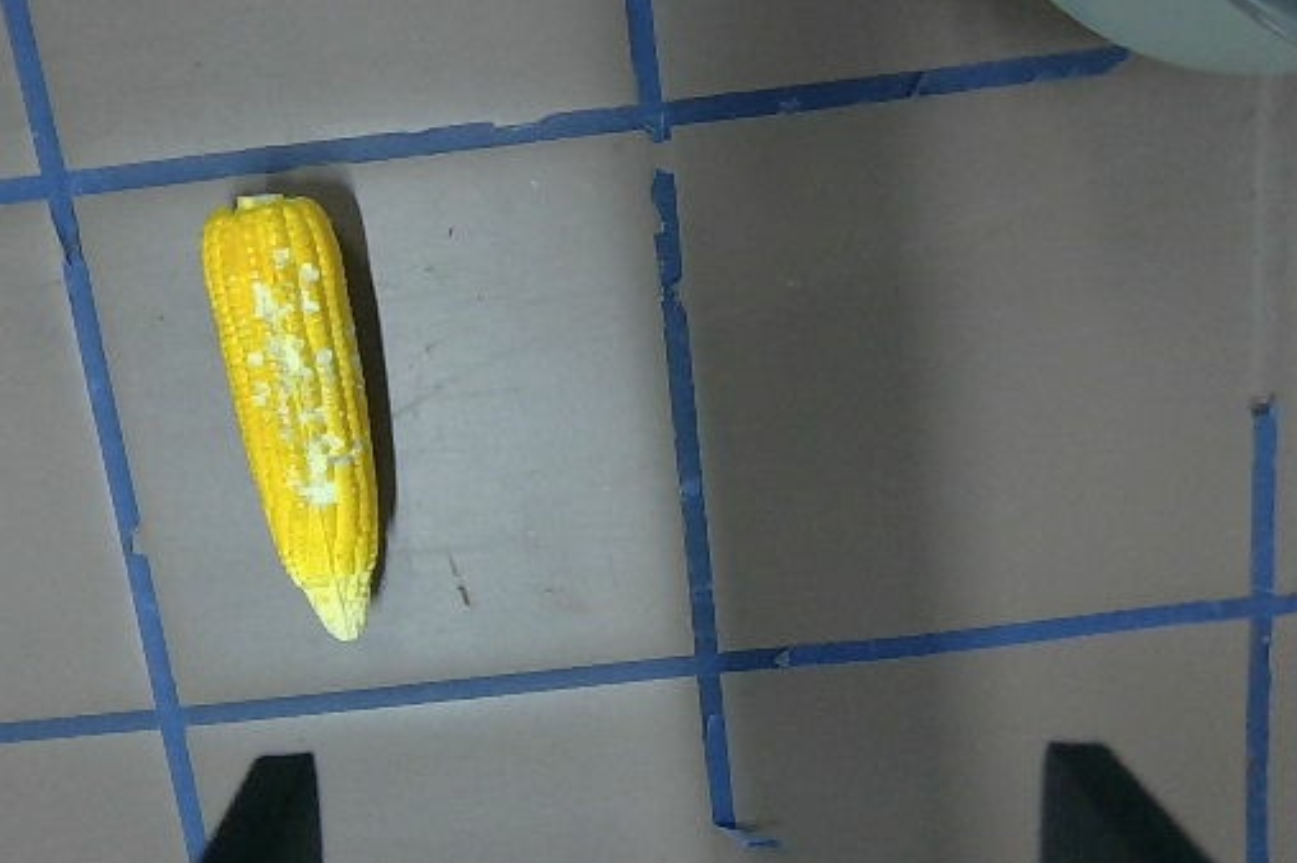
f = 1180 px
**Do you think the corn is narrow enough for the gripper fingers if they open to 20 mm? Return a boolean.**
False

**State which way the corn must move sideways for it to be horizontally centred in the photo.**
Right.

